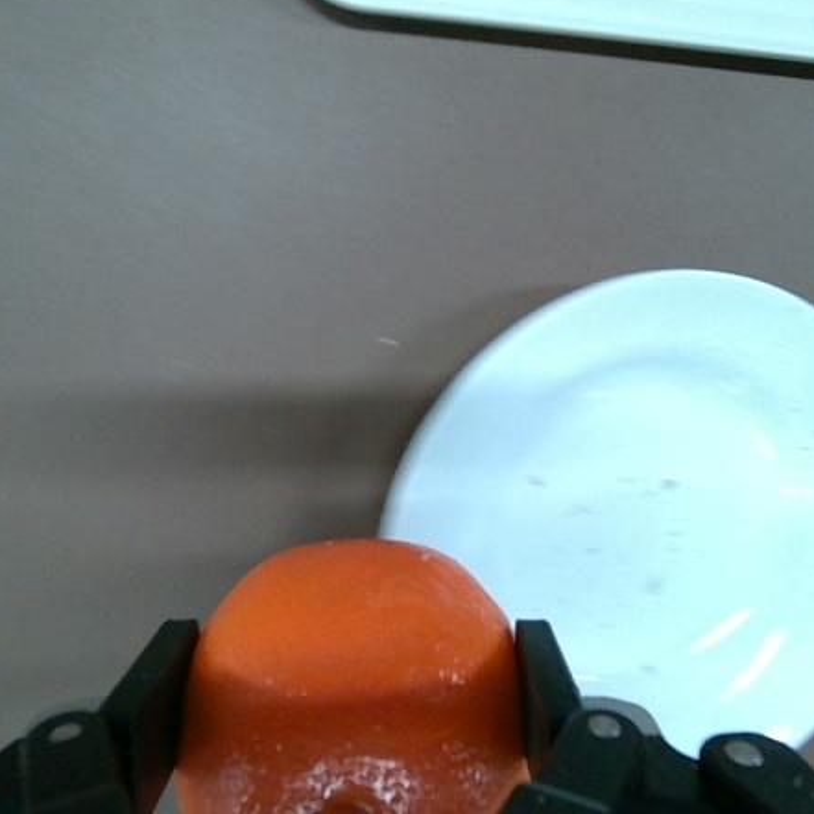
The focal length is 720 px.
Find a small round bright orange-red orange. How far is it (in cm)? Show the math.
Pixel: (351, 667)
Edge pixels: (189, 676), (517, 676)
Size in pixels = 517 − 189 = 328 px
Physical size ≈ 6.3 cm
Depth = focal length × physical size / size in pixels = 720 × 6.3 / 328 = 13.8 cm
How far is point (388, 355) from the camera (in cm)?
26.7
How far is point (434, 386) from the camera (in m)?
0.27
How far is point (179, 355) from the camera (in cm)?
25.1
